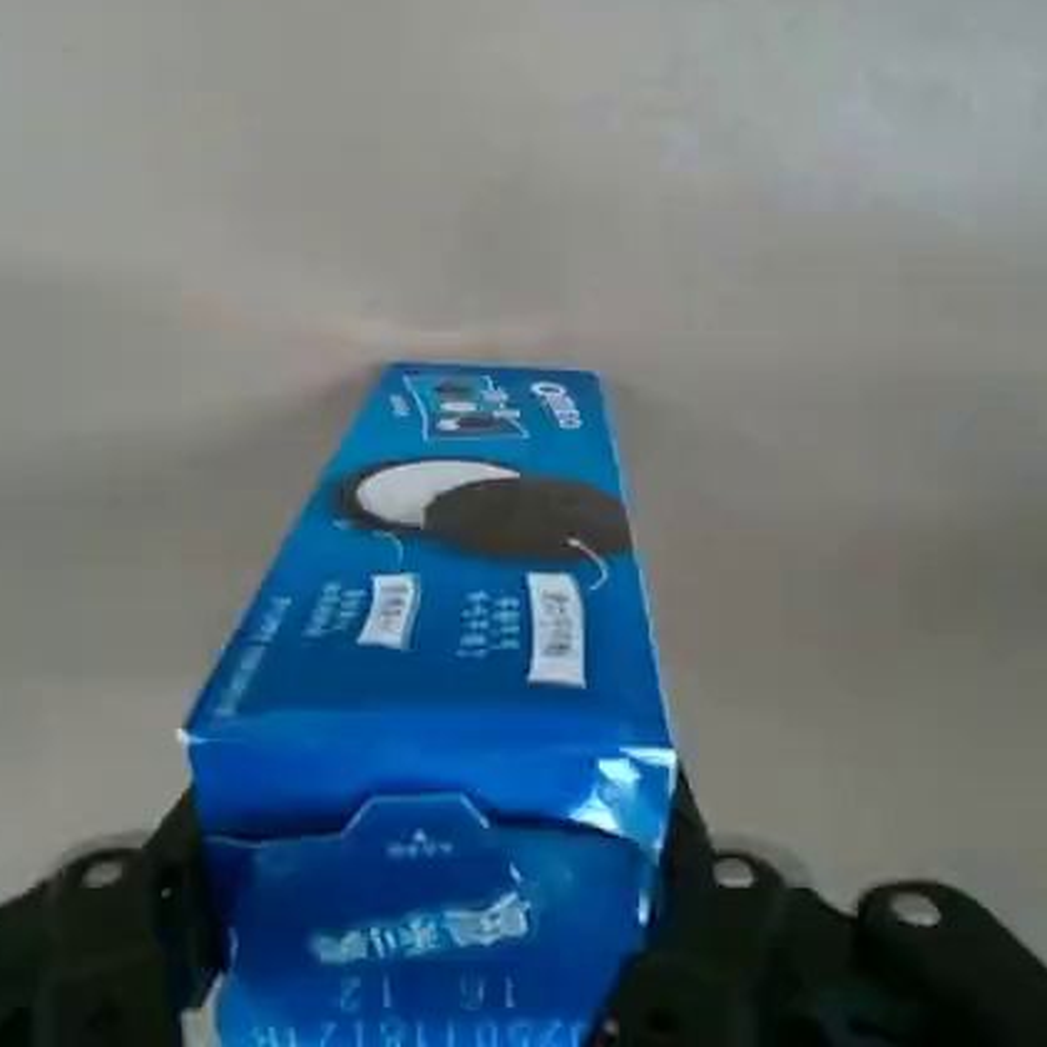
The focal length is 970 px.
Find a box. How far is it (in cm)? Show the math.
Pixel: (431, 749)
Edges: (195, 705), (662, 705)
Size in pixels = 662 - 195 = 467 px
Physical size ≈ 5.3 cm
Distance from the camera = focal length × physical size / size in pixels = 970 × 5.3 / 467 = 11.0 cm
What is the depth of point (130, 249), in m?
0.259
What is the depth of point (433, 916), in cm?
11.1
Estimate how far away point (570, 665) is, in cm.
11.8
